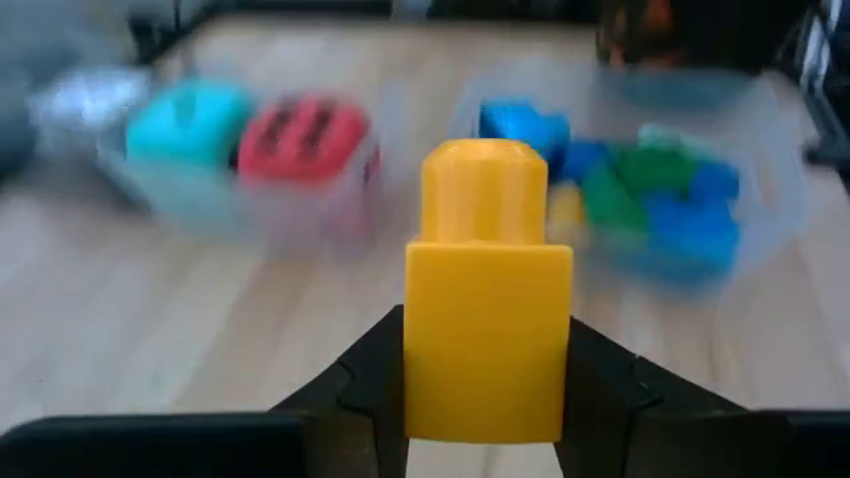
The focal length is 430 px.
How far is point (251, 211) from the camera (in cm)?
29.2
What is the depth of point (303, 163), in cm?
27.0
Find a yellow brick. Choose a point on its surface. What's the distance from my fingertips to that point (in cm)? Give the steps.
Where the fingertips would meet: at (468, 318), depth: about 11.0 cm
Yellow brick: at (490, 308), depth: about 8.1 cm
Ahead = object depth - fingertip depth = 8.1 - 11.0 = -2.9 cm
Right of the fingertips: about 0.2 cm
Down from the fingertips: about -0.7 cm
Distance = sqrt(ahead^2 + right^2 + down^2) = sqrt((-2.9)^2 + 0.2^2 + (-0.7)^2) = 3.0 cm
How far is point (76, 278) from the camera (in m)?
0.325
